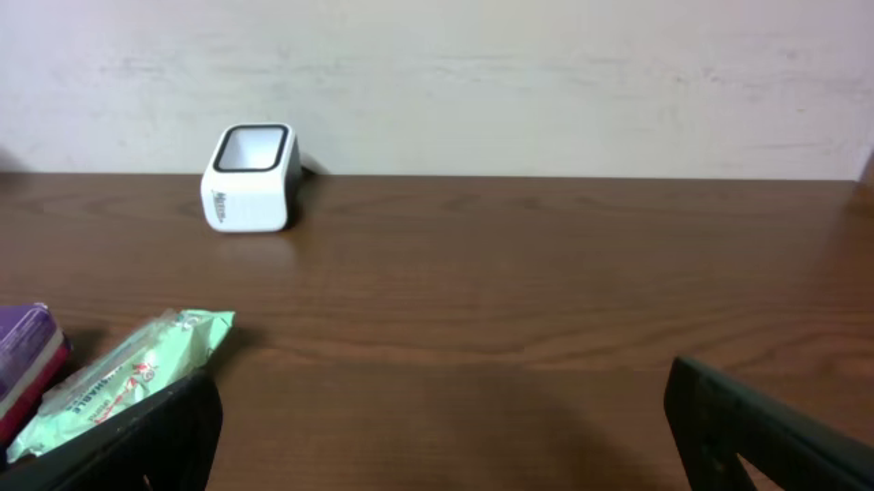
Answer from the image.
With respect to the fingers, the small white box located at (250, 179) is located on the left.
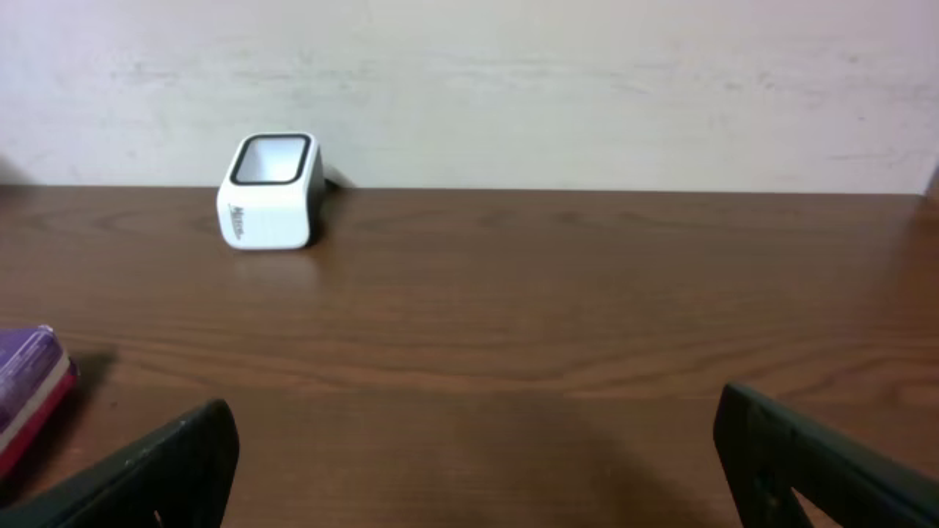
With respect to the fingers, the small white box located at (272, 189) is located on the left.
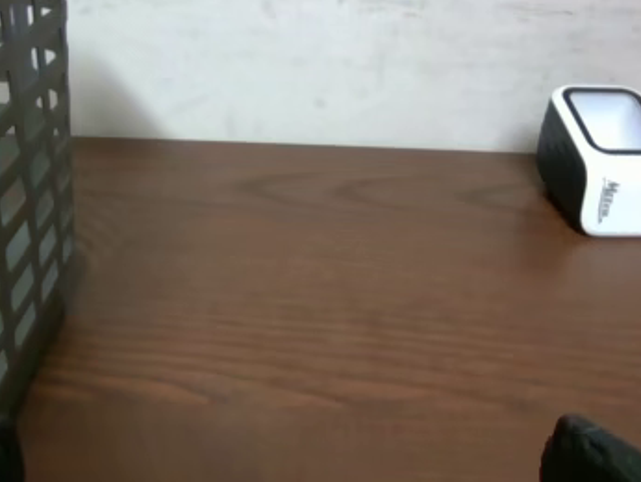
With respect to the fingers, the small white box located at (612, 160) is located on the right.
